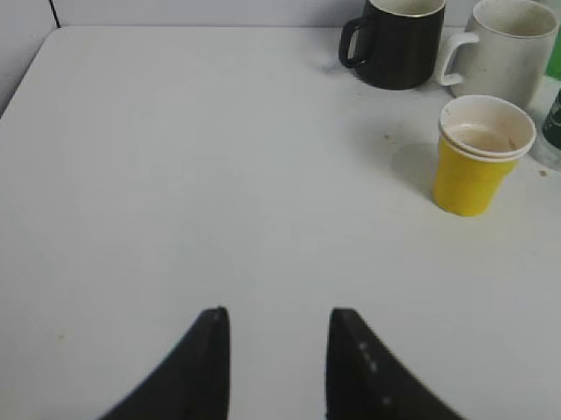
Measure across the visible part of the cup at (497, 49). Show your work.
Physical span ≈ 9.6 cm
Edge pixels: (454, 35), (546, 65)
Span in pixels = √((546 - 454)² + (65 - 35)²) = 97 px
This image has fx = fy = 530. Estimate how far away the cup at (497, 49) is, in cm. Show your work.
Depth = focal length · physical span / span in pixels = 530 · 9.6 / 97 = 52.5 cm
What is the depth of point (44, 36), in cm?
66.0
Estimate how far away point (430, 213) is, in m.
0.459
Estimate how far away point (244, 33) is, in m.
0.668
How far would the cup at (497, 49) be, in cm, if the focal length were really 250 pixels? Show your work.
Depth = focal length · physical span / span in pixels = 250 · 9.6 / 97 = 24.7 cm
